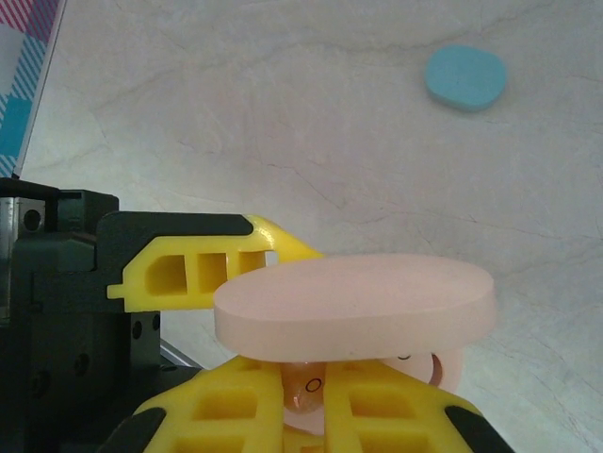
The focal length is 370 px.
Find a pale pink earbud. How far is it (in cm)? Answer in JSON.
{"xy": [307, 393], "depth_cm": 8.6}
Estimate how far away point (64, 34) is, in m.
0.459
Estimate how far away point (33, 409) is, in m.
0.090
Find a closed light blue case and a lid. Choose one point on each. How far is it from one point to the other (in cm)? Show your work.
Closed light blue case: pixel (464, 77), depth ≈ 28.0 cm
Lid: pixel (354, 307), depth ≈ 6.5 cm
Gap in the image plane ≈ 17.3 cm
Depth gap = 28.0 - 6.5 = 21.5 cm
Distance = sqrt(gap in the image plane^2 + depth gap^2) = sqrt(17.3^2 + 21.5^2) = 27.6 cm
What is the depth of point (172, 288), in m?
0.097
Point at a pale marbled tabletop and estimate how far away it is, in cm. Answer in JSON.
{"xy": [283, 113], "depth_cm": 35.8}
